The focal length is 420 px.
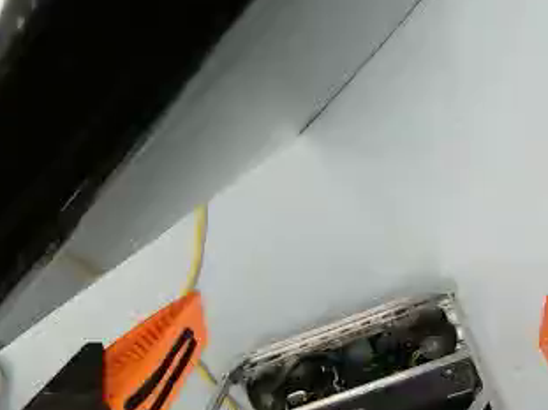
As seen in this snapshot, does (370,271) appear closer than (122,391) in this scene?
No

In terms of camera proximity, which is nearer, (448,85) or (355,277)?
(448,85)

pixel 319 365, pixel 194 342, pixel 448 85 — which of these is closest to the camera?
pixel 194 342

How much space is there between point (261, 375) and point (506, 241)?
627 millimetres

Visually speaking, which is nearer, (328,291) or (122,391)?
(122,391)

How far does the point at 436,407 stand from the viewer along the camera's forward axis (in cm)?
62.2

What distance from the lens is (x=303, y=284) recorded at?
978mm

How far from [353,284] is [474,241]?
0.962ft

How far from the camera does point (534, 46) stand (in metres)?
0.748

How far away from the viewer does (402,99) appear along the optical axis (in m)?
0.825

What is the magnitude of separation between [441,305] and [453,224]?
0.590ft

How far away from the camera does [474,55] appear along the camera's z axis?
0.776 meters

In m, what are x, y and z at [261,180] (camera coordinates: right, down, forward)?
(-0.022, -0.051, 0.926)

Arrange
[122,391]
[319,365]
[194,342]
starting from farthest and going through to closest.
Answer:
1. [319,365]
2. [194,342]
3. [122,391]

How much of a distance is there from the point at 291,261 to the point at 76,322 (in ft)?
1.752

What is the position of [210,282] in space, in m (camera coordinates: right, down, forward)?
(-0.139, 0.180, 1.025)

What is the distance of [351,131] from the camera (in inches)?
33.95

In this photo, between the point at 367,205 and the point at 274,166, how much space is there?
215 millimetres

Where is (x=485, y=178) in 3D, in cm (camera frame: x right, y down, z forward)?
(44.7, -5.7, 83.0)

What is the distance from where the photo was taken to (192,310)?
0.579ft

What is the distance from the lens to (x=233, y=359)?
107.5 cm

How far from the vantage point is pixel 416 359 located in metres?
0.807

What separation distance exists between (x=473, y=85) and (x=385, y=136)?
8.09 inches
